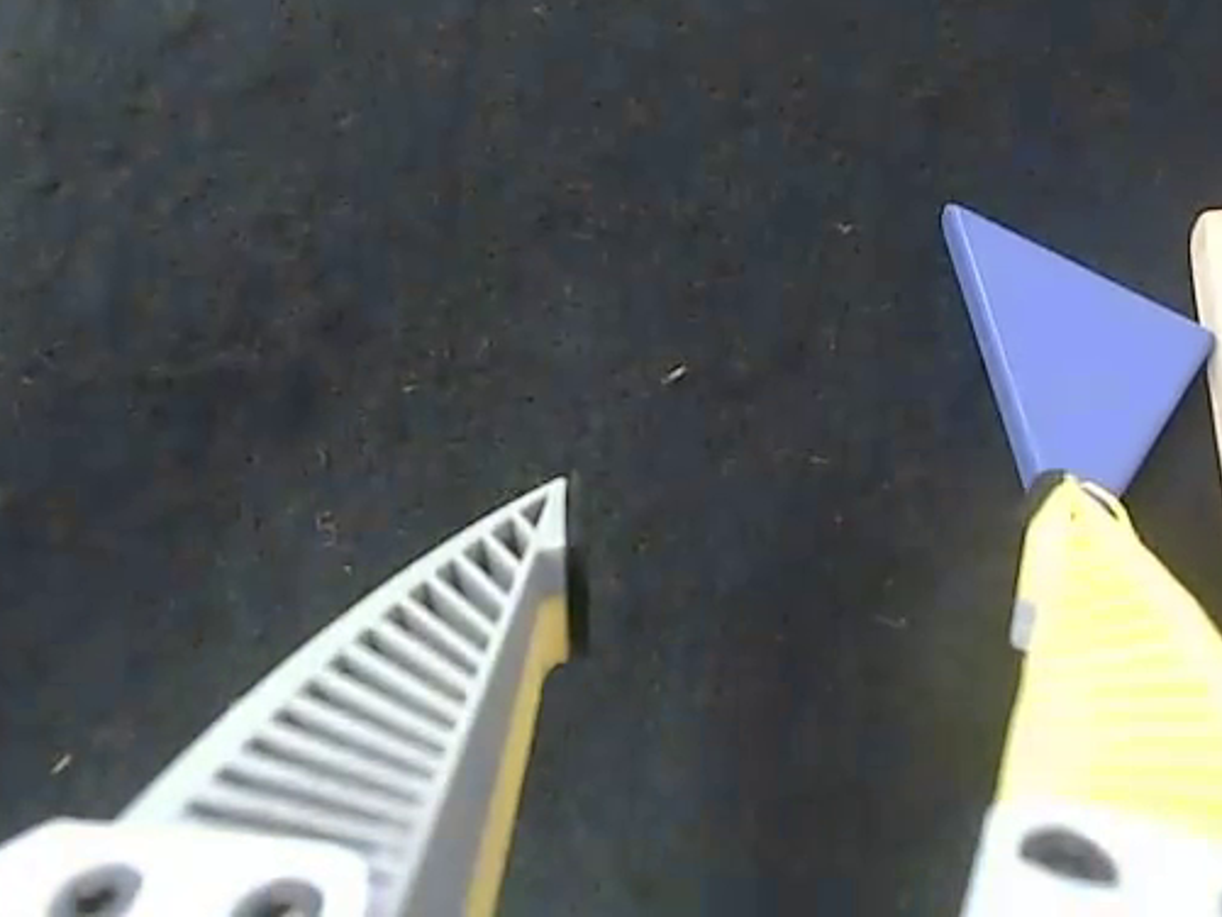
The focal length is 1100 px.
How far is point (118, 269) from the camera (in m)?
0.22
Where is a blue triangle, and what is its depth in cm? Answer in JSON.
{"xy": [1076, 359], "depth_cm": 17.2}
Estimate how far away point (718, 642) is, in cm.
16.6
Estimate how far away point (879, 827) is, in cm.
15.2
